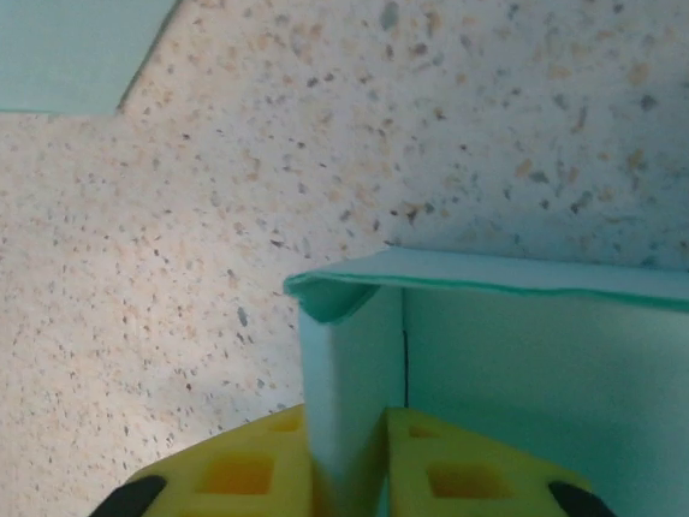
Estimate the true distance between the box at 351,354 and the spot at 309,41.
Answer: 71 millimetres
How much more distant from the viewpoint is the spot at 196,76 than the spot at 452,128?
Answer: 38 millimetres
Could you estimate how far the box at 351,354 is from the camera?
Answer: 71 millimetres
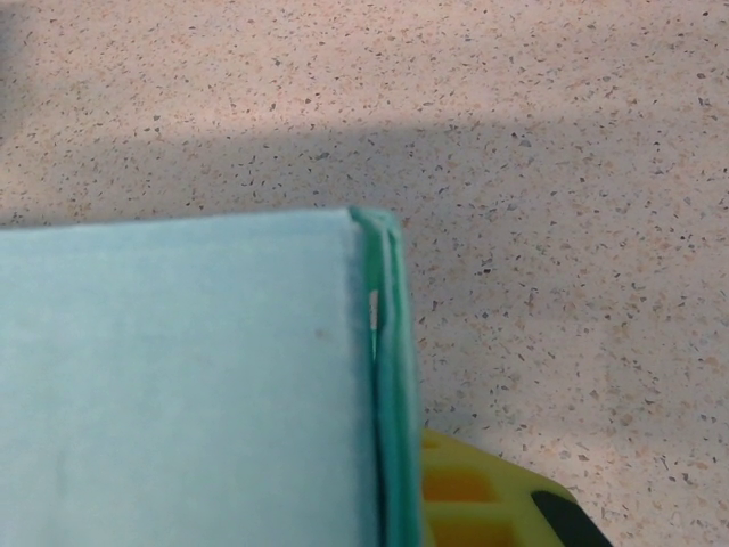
Estimate the true distance between the spot at 440,86 and the spot at 576,255.
Answer: 114 millimetres
Could you estimate how far the spot at 694,512 is from the camera?
Answer: 157 millimetres
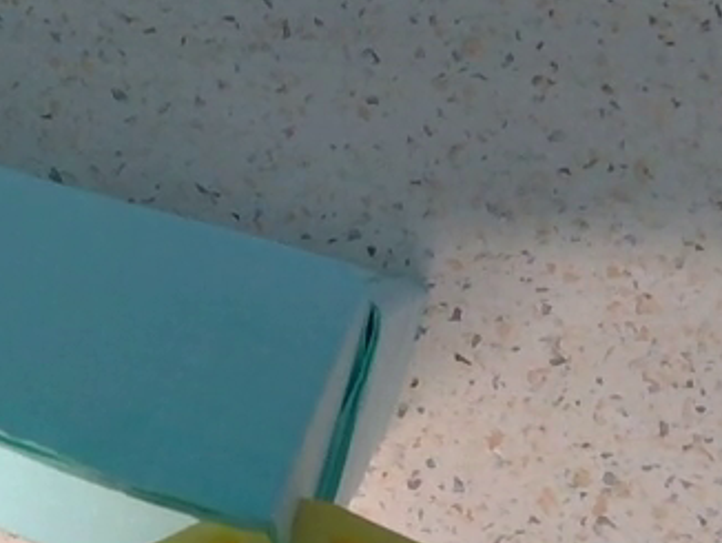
Estimate the true distance between the spot at 36,284 and the spot at 258,309.
Answer: 24 millimetres
Could you estimate how far the spot at 665,322 is from the camera?
Answer: 197 millimetres
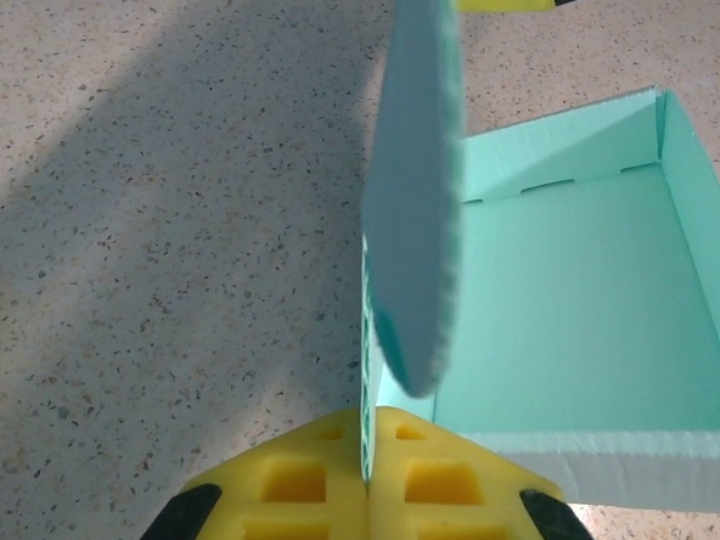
Estimate the true distance between the spot at 581,302 and the box floor at 583,311.
Answer: 4 millimetres
Could you estimate how far the spot at 33,32 is from the camera?
Answer: 264 millimetres
